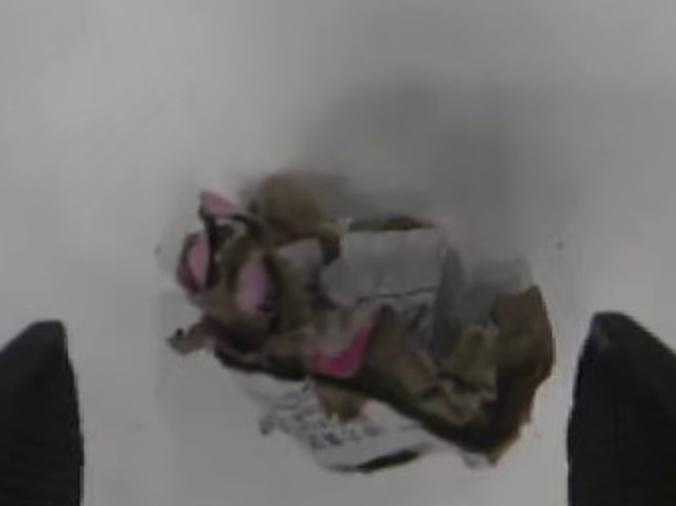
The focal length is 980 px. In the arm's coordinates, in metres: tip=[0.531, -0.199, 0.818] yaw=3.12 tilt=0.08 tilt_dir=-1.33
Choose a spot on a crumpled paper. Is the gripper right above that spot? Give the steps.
Crumpled paper: at (365, 339)
Going straight down, the gripper lands at: (318, 311)
Error right in the image: about 0.006 m
Error up in the image: about -0.002 m
Image right, in the arm's axes = (cos(yaw), sin(yaw)) = (cos(3.12), sin(3.12)) = (-1.000, 0.022)
Image up, in the arm's axes = (-sin(yaw), cos(yaw)) = (-0.022, -1.000)
Move = error right * image right + error up * image up = 0.006 * (-1.000, 0.022) + (-0.002) * (-0.022, -1.000) = (-0.006, 0.002) m
New position = tip + move = (0.531, -0.199) + (-0.006, 0.002) = (0.525, -0.197) m
Distance to move = sqrt((-0.006)^2 + 0.002^2) = 0.006 m
Lined up (within 0.02 m)? 0.006 < 0.02, so yes
